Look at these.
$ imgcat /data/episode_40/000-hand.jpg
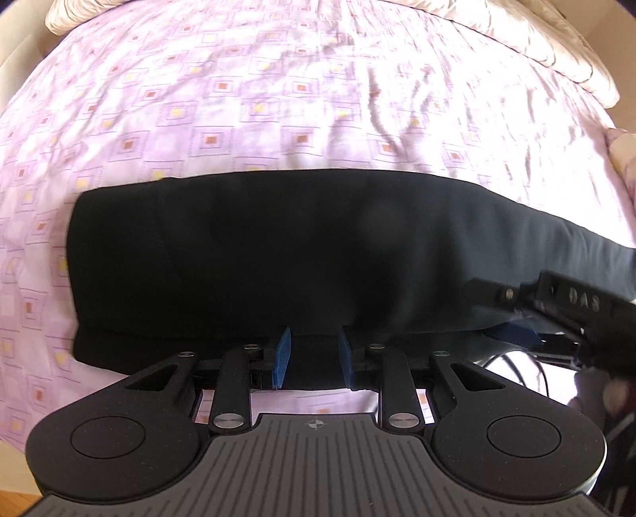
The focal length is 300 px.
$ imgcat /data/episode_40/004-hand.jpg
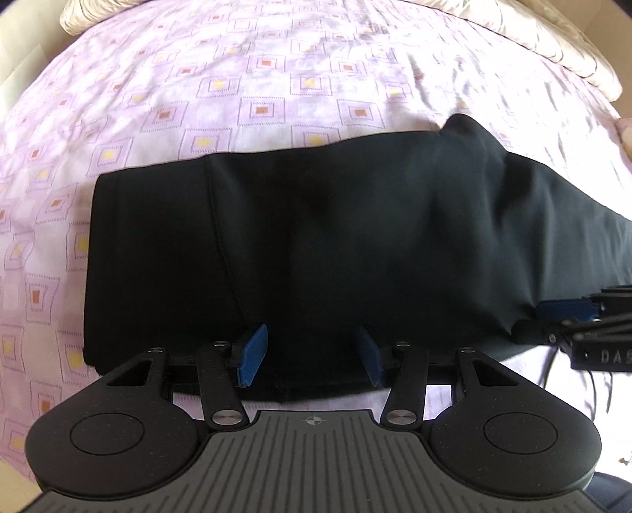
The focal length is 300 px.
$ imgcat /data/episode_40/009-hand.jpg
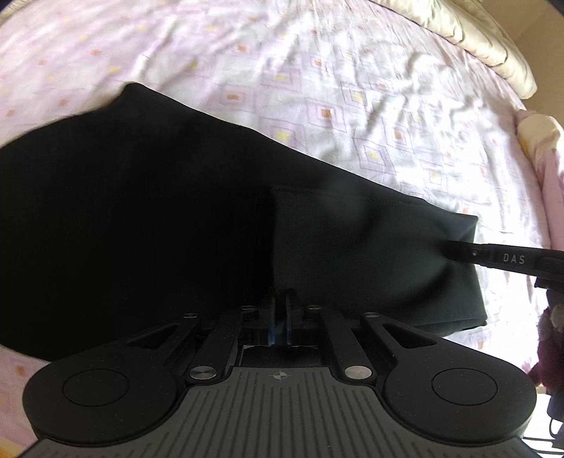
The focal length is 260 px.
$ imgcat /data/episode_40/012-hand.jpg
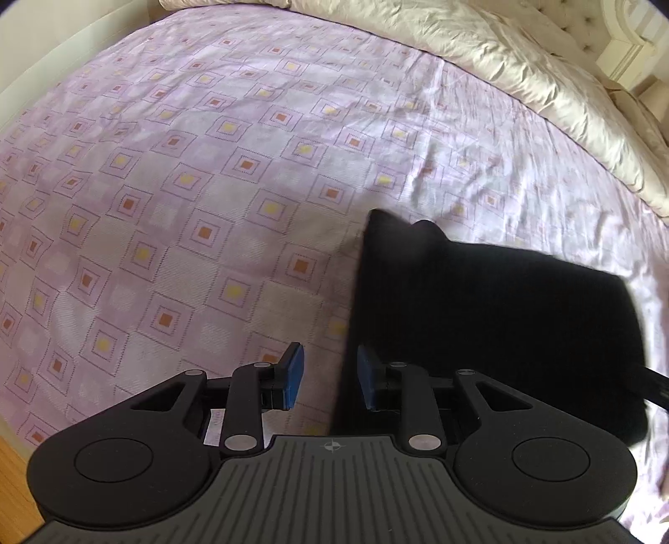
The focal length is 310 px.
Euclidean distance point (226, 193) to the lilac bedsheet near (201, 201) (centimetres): 2.4
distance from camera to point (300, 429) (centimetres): 20.1
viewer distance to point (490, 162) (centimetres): 36.1
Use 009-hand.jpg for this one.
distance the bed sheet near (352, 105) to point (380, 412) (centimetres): 26.8
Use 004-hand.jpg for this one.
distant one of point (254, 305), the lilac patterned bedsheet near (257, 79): lilac patterned bedsheet near (257, 79)
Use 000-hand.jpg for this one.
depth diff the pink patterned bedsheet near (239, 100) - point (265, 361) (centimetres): 16.8
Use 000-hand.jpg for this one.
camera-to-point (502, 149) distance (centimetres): 31.9
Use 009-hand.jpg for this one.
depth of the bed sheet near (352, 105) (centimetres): 24.2
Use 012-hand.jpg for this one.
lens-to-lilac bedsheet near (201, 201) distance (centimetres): 25.4
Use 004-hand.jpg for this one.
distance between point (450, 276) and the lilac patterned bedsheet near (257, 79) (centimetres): 24.7
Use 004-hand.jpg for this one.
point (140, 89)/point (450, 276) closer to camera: point (450, 276)
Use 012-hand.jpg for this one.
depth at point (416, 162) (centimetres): 32.6
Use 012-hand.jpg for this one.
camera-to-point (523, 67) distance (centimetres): 43.9
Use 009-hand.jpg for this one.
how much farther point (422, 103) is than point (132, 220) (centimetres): 14.3
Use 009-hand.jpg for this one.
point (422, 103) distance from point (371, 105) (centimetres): 11.0
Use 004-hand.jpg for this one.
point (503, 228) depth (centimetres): 20.1
